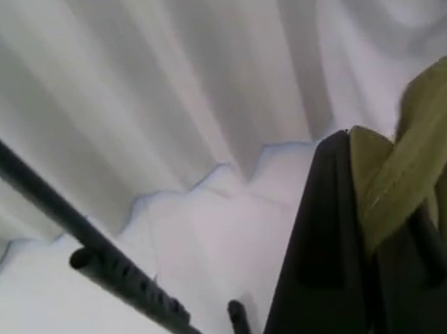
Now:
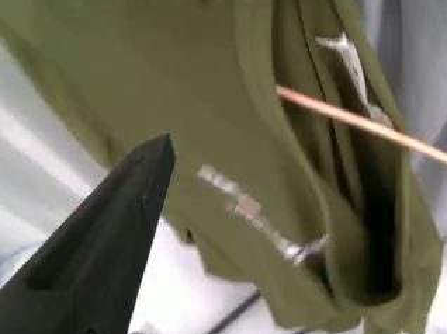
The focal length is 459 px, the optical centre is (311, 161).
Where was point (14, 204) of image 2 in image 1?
[165, 152]
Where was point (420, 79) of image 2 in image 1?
out of view
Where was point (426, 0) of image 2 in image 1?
out of view
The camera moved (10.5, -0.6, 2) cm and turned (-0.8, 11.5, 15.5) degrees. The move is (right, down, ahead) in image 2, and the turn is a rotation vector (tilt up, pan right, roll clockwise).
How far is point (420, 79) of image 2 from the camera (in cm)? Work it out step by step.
In image 1: out of view, so can't triangulate
Estimated depth ≈ 42.2 cm
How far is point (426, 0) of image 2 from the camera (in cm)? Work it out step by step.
In image 1: out of view, so can't triangulate
Estimated depth ≈ 35.3 cm
